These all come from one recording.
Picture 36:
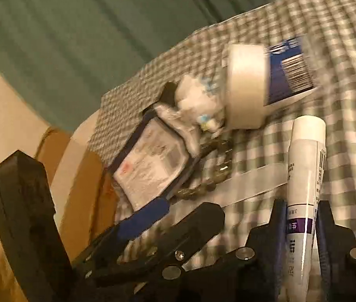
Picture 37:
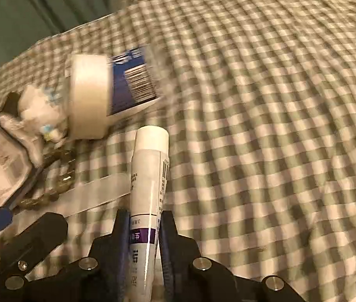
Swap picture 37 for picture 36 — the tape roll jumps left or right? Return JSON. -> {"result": "right"}
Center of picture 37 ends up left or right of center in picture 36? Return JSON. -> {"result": "right"}
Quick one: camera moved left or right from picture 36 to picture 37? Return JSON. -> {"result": "right"}
